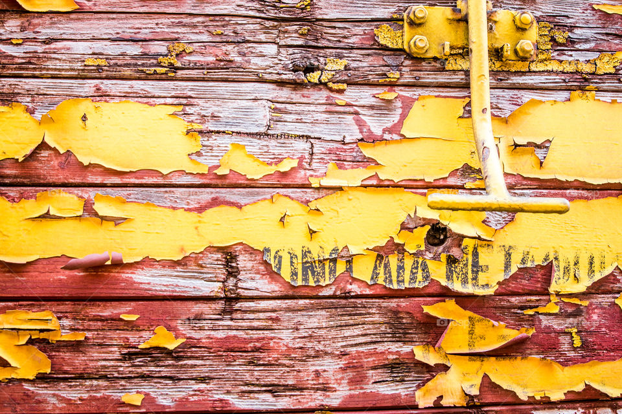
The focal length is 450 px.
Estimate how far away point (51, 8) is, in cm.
41.9
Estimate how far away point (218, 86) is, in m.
0.426
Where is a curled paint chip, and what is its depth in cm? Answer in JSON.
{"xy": [472, 330], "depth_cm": 42.1}
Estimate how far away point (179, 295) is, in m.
0.411
